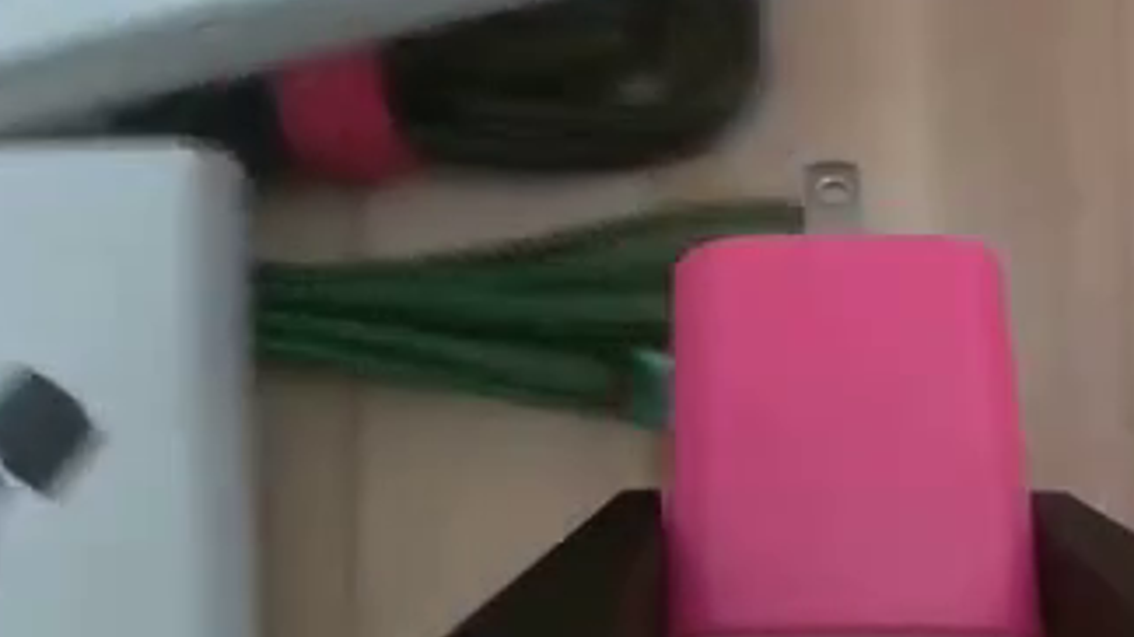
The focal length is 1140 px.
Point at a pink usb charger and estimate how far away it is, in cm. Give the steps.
Pixel: (852, 537)
Opposite edges: (675, 445), (1021, 435)
Size in pixels = sqrt((1021 - 675)^2 + (445 - 435)^2) = 346 px
Physical size ≈ 3.0 cm
Distance = focal length * physical size / size in pixels = 1140 * 3.0 / 346 = 9.9 cm
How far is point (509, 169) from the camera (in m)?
0.172
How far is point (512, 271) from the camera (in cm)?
16.6
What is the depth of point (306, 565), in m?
0.169
